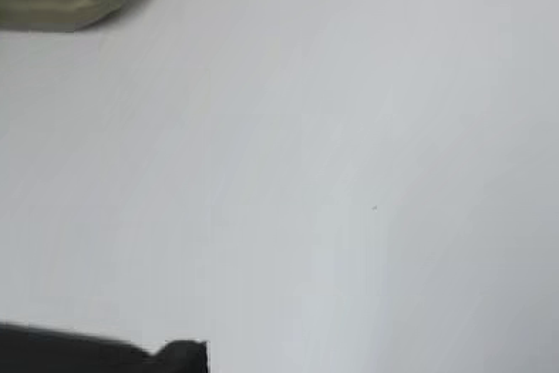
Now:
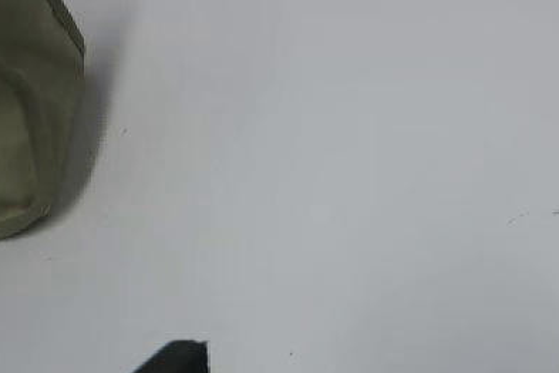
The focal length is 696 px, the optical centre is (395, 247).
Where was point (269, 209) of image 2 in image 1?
[364, 40]
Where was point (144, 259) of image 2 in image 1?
[221, 78]
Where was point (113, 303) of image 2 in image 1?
[185, 124]
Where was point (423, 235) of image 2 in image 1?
[535, 99]
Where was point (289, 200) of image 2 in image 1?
[388, 31]
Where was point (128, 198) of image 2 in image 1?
[209, 2]
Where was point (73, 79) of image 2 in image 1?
out of view
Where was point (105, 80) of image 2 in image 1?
out of view
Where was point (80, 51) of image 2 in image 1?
out of view
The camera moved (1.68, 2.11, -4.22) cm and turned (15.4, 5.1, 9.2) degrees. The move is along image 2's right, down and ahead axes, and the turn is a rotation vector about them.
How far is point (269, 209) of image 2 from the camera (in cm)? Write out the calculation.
Match in image 1: (364, 40)
Lens distortion: small
With the camera's turn undone = (364, 40) rotated by (-15.4, -5.1, -9.2) degrees = (287, 243)
Disparity in y = 243 - 209 = 34 px
Pixels from centre = 243 - 247 = -4 px
Depth = (focal length * move down - pixels from centre * move ahead) / disparity = (696 * 2.11 - (-4) * (-4.22)) / 34 = (1468.56 - 16.88) / 34 = 1451.68 / 34 = 42.7 cm
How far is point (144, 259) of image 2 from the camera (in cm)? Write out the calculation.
Match in image 1: (221, 78)
Lens distortion: small
With the camera's turn undone = (221, 78) rotated by (-15.4, -5.1, -9.2) degrees = (148, 301)
Disparity in y = 301 - 259 = 42 px
Pixels from centre = 301 - 247 = 54 px
Depth = (focal length * move down - pixels from centre * move ahead) / disparity = (696 * 2.11 - 54 * (-4.22)) / 42 = (1468.56 - (-227.88)) / 42 = 1696.44 / 42 = 40.4 cm
